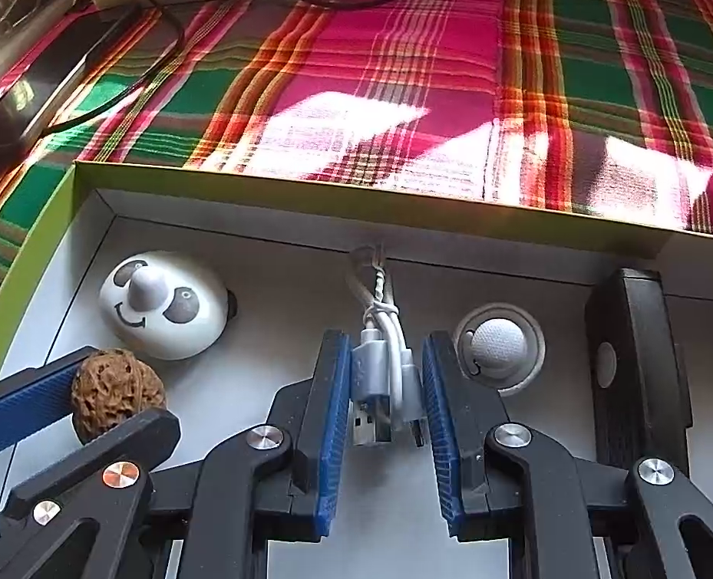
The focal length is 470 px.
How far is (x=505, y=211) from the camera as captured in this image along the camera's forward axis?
0.392 feet

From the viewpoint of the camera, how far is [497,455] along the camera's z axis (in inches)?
3.01

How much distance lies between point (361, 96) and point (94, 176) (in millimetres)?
120

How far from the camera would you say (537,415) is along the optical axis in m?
0.12

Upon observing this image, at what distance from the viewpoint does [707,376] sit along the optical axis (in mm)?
119

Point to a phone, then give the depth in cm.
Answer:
(39, 90), 23.2 cm

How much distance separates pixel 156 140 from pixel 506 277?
167 mm

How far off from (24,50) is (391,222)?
0.41m

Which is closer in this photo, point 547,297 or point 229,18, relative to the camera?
point 547,297

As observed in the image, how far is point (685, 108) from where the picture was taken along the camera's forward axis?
17.6 cm

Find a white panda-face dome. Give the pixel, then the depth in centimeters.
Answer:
(166, 304), 13.5 centimeters

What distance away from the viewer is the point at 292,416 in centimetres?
9.2

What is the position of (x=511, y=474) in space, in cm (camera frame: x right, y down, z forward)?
(2.6, 3.3, 7.5)

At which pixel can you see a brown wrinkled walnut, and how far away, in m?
(112, 395), 0.116 m

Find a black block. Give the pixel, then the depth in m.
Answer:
[638, 366], 0.100 m

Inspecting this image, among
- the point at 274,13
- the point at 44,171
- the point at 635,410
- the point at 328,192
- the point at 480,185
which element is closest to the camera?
the point at 635,410

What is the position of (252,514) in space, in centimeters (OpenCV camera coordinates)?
(-1.7, 3.6, 6.8)

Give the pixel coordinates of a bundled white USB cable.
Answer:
(380, 366)

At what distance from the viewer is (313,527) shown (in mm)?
72

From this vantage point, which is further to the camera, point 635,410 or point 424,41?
point 424,41

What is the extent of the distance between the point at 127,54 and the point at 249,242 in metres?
0.20

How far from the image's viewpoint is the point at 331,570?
4.50 inches
